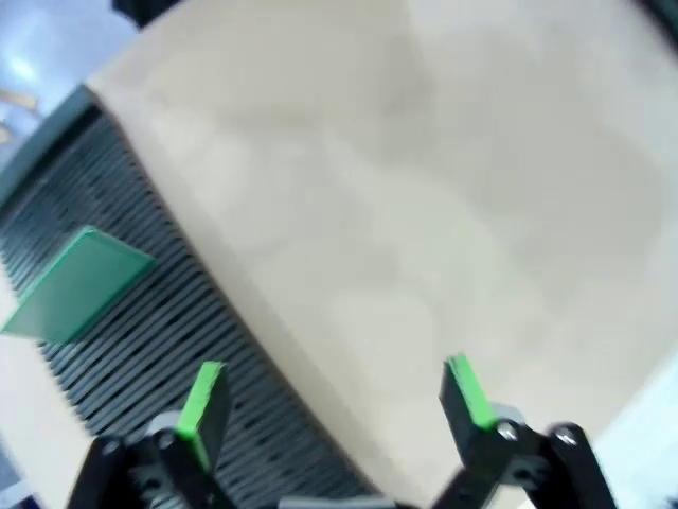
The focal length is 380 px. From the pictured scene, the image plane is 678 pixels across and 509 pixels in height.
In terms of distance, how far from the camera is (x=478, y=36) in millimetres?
302

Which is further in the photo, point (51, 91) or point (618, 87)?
point (51, 91)

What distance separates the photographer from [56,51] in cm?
132.4

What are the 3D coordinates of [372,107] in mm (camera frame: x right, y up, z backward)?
(28, 125, -298)

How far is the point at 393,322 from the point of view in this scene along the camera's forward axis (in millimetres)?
287

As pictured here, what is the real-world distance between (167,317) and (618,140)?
433mm

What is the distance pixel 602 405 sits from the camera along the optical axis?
27.8cm

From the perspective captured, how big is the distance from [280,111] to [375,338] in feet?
0.650

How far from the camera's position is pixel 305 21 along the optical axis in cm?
30.6

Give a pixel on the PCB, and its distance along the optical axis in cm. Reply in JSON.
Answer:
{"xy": [79, 284], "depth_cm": 22.9}

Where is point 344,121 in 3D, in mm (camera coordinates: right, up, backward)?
(5, 112, -298)

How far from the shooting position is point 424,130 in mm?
296

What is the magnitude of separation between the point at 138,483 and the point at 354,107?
0.293 metres

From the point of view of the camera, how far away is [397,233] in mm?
291

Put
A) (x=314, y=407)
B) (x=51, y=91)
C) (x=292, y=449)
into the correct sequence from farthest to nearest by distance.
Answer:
1. (x=51, y=91)
2. (x=314, y=407)
3. (x=292, y=449)

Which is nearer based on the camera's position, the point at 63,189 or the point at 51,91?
the point at 63,189

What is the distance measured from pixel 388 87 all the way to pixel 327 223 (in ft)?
0.418

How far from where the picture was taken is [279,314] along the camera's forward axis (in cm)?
28.8
